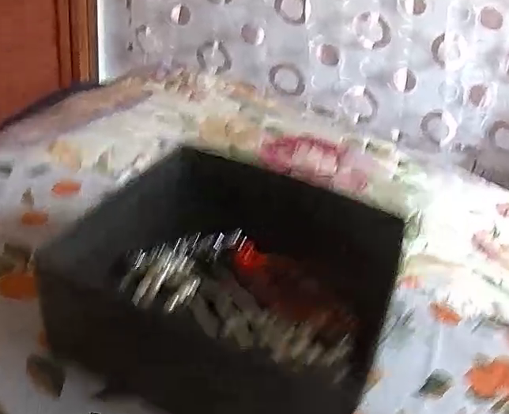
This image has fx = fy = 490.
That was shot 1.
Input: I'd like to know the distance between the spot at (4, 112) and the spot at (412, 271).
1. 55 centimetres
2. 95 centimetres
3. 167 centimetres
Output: 2.
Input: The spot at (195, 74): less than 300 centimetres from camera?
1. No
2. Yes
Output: 2.
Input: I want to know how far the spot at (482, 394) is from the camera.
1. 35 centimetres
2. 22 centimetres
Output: 2.
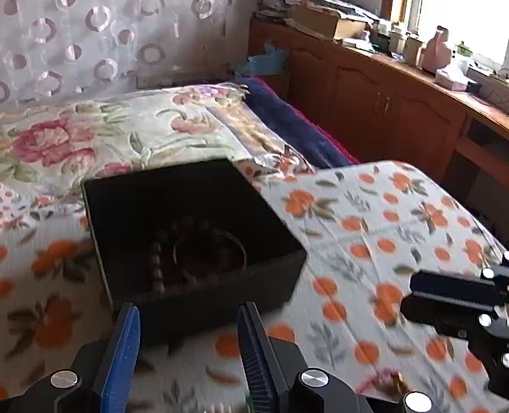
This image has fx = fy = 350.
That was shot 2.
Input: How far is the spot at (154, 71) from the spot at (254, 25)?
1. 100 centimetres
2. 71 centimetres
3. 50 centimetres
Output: 2.
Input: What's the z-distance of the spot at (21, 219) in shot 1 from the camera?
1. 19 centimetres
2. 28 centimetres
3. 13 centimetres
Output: 2.
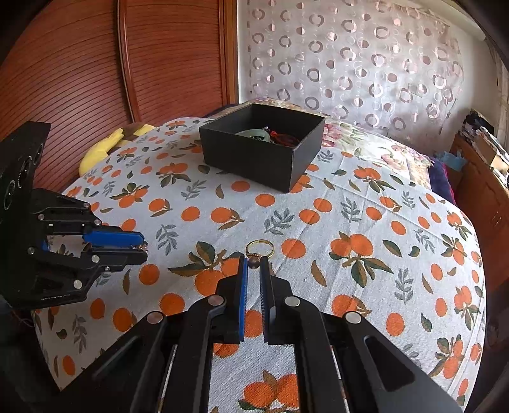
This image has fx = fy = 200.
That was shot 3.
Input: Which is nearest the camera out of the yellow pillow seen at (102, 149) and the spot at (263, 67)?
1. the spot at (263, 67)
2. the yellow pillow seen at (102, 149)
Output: 2.
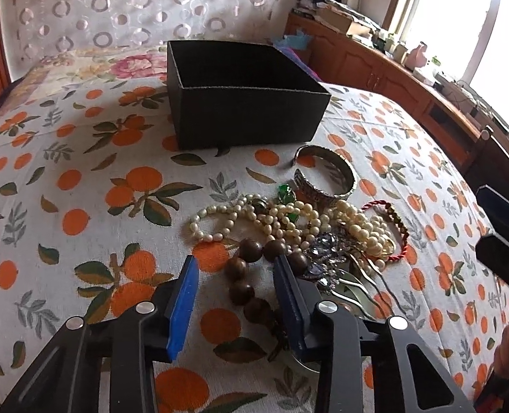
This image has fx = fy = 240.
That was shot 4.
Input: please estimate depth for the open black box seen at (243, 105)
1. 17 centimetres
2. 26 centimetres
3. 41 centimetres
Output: 1.
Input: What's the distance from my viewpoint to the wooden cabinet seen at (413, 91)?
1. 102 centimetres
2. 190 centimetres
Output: 1.
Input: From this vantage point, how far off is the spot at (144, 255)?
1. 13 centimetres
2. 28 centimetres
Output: 1.
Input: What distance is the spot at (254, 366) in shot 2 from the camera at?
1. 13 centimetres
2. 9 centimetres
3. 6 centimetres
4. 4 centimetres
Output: 2.
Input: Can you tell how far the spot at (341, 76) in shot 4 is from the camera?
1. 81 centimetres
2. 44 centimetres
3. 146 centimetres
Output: 3.
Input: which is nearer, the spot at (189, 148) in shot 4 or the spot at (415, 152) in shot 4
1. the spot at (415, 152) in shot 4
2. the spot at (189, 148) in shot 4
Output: 2.
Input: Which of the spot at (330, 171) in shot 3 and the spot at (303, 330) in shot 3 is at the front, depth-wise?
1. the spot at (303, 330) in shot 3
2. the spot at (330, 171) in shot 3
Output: 1.
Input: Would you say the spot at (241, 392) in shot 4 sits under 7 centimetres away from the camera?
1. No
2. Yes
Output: 1.
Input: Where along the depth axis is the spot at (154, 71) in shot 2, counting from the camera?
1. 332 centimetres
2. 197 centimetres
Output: 2.
